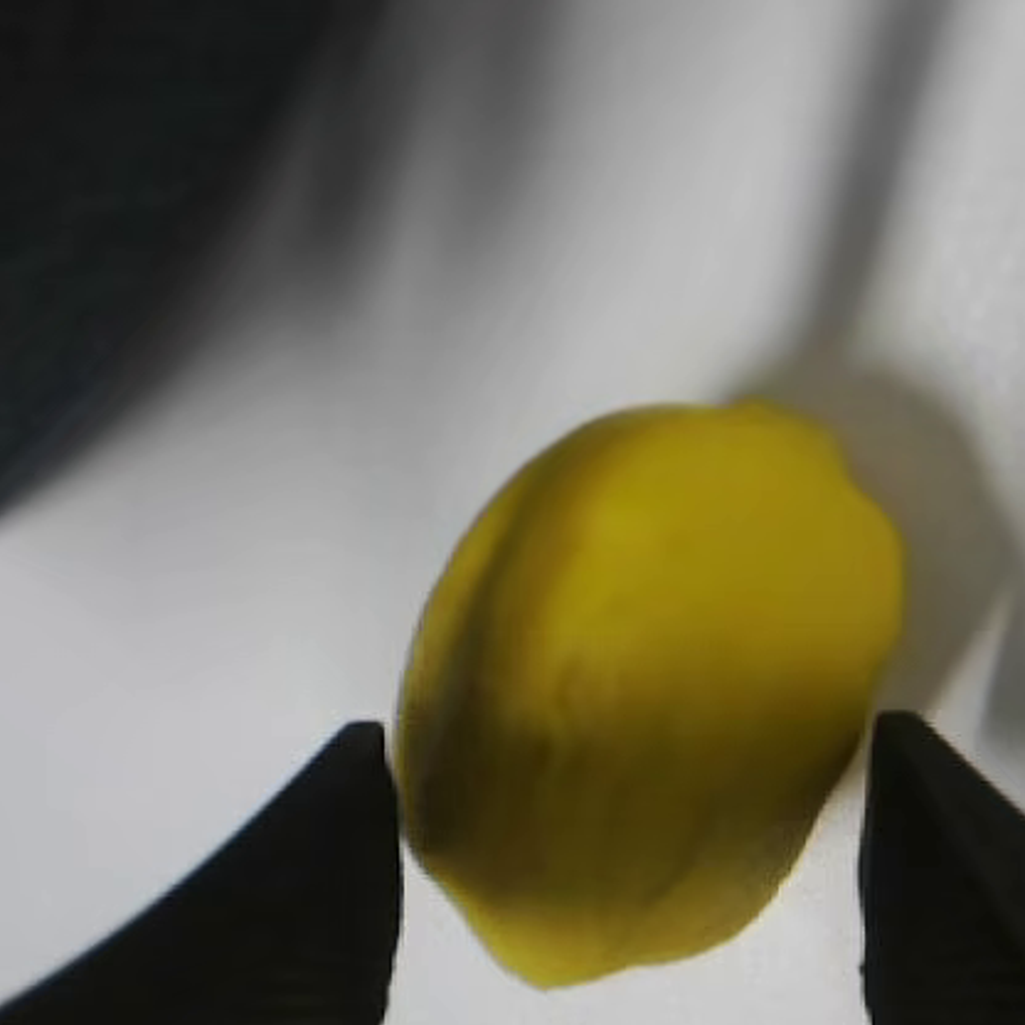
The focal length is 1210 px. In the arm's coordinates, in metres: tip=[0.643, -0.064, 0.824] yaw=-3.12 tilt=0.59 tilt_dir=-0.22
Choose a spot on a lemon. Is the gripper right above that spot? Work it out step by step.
Lemon: pixel (654, 681)
Going straight down, the gripper lands at: (790, 666)
Offset right in the picture ≈ 0.008 m, after correcting for the viewing angle (in raw pixels, the point is left of the landing spot)
Offset up in the picture ≈ 0.017 m
Picture right, in the arm's axes = (cos(yaw), sin(yaw)) = (cos(-3.12), sin(-3.12)) = (-1.000, -0.022)
Picture up, in the arm's axes = (-sin(yaw), cos(yaw)) = (0.022, -1.000)
Move = offset right × picture right + offset up × picture up = 0.008 × (-1.000, -0.022) + 0.017 × (0.022, -1.000) = (-0.008, -0.017) m
Target = tip + move = (0.643, -0.064) + (-0.008, -0.017) = (0.635, -0.081) m
Distance to move = √((-0.008)² + (-0.017)²) = 0.019 m
Lined up (within 0.02 m)? 0.019 < 0.02, so yes
